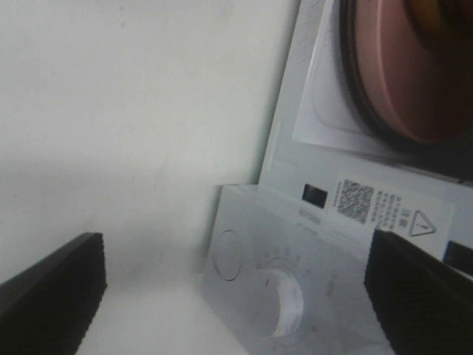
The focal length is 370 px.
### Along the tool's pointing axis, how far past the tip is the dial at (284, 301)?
6.2 centimetres

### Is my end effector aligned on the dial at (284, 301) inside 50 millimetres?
no

